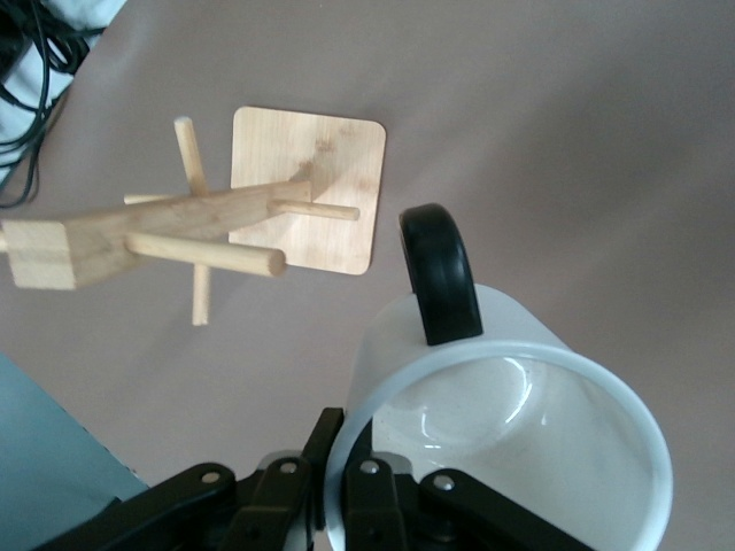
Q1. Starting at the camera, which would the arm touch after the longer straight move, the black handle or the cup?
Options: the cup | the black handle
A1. the cup

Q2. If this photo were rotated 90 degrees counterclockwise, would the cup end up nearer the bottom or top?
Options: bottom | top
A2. top

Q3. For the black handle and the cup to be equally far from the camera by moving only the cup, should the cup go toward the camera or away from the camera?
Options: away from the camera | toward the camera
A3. toward the camera

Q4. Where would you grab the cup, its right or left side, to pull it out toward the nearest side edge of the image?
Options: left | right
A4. right

